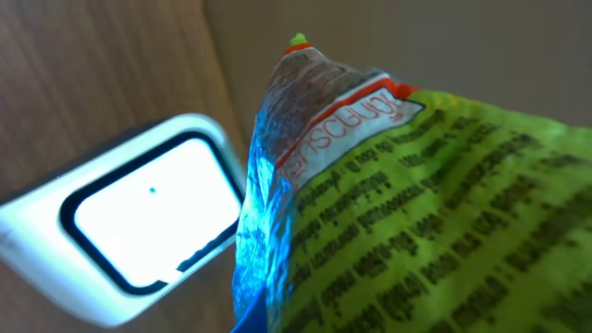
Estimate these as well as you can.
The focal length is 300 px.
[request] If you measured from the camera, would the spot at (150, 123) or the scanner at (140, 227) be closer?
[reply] scanner at (140, 227)
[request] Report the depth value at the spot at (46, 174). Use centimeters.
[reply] 18.4
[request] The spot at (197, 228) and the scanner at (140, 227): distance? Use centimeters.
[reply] 3.2
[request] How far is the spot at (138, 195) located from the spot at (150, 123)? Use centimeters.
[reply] 9.8
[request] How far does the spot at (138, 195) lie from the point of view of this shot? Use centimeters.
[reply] 15.5
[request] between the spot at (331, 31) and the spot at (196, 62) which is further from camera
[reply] spot at (196, 62)
